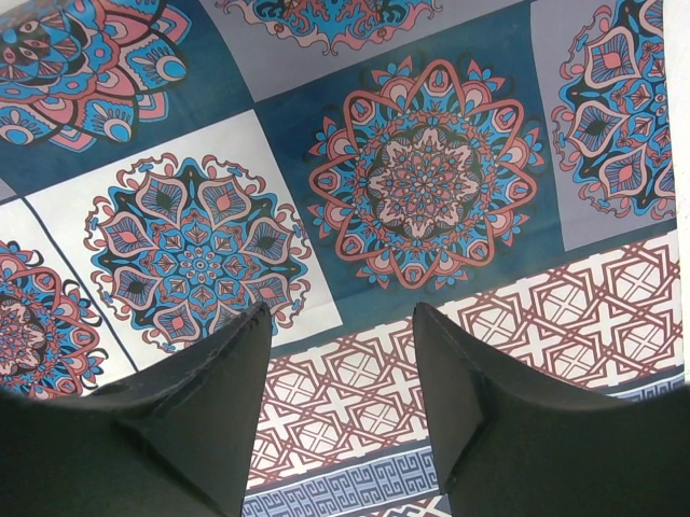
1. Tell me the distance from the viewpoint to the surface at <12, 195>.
approx. 19.0 cm
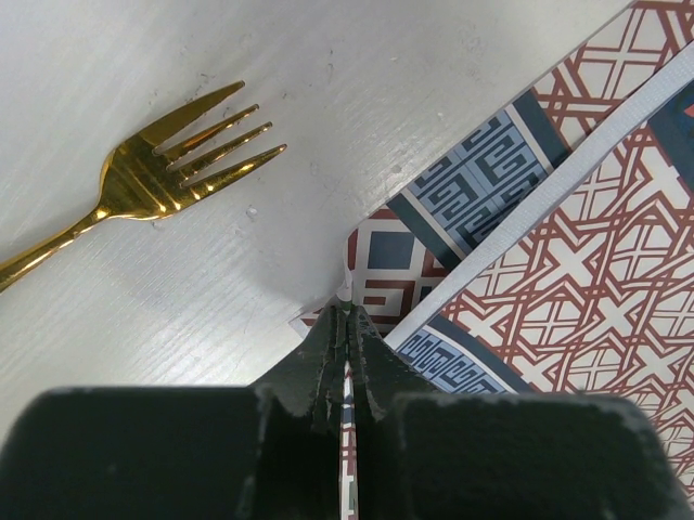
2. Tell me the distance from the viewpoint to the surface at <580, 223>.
approx. 13.9 cm
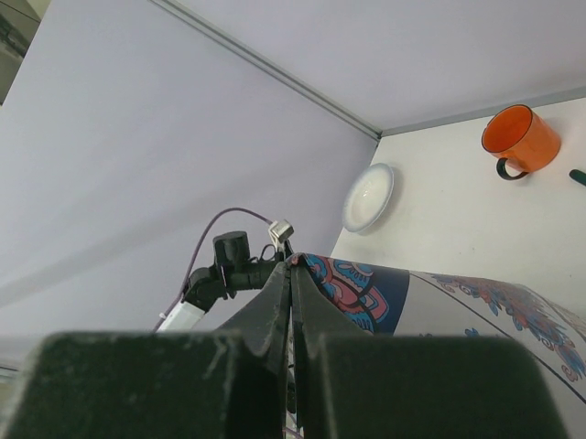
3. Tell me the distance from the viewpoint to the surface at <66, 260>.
approx. 90.4 cm
